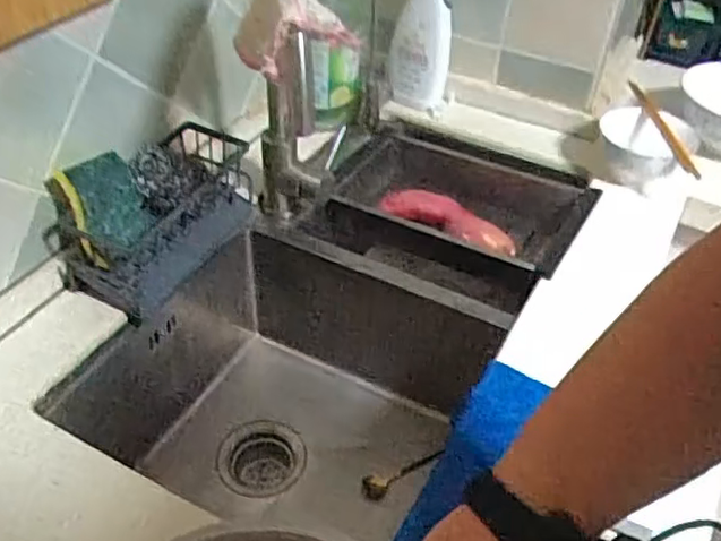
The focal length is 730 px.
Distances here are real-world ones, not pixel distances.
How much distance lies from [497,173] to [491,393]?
0.425 m

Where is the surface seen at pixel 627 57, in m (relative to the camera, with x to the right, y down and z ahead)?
(0.459, -0.367, 1.259)

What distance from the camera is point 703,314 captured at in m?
0.368

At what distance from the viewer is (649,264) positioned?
3.440 ft

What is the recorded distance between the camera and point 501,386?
73.7cm

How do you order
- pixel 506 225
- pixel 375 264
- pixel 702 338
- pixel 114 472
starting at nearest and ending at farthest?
1. pixel 702 338
2. pixel 114 472
3. pixel 375 264
4. pixel 506 225

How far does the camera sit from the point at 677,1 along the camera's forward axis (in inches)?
47.49

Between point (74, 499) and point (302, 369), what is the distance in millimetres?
414

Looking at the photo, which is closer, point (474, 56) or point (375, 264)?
point (375, 264)

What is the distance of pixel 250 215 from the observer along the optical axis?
933mm

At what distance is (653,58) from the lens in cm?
127.5

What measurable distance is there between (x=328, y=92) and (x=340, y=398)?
43.5 centimetres

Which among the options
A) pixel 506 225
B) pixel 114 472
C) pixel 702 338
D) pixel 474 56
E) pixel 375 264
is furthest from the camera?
pixel 474 56

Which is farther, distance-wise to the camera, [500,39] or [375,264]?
[500,39]

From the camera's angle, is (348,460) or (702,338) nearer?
(702,338)

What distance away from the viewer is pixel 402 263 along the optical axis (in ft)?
3.187

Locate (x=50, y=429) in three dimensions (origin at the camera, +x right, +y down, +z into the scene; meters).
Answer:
(-0.289, 0.148, 0.682)

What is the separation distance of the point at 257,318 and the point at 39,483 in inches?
17.28

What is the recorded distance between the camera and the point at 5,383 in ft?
2.353

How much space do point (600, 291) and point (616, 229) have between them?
100mm

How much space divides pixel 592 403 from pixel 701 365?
5.8cm

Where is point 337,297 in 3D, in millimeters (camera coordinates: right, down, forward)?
(-29, 34, 942)

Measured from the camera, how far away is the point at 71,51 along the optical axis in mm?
735
